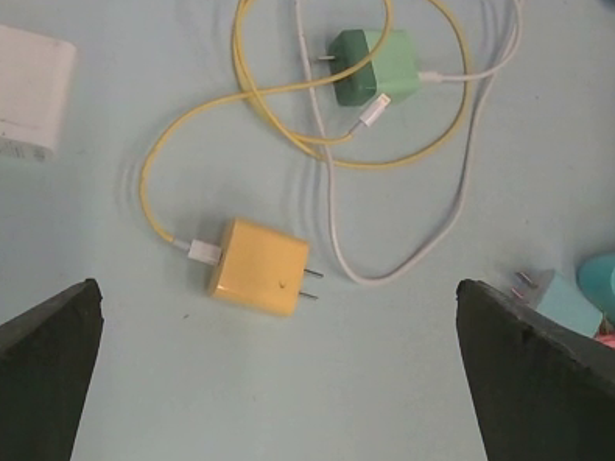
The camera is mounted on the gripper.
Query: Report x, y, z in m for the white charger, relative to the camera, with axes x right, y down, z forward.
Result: -0.129, -0.062, 0.281
